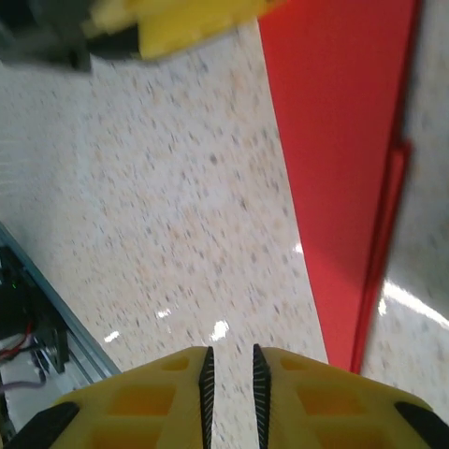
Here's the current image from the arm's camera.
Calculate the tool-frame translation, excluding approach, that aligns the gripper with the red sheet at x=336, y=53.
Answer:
right by 1.2 in, then up by 2.8 in
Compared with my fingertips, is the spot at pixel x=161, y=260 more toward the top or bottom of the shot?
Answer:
top
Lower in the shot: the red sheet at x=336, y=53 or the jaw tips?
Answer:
the jaw tips
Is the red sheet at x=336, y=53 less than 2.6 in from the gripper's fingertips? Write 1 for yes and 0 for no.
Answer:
0
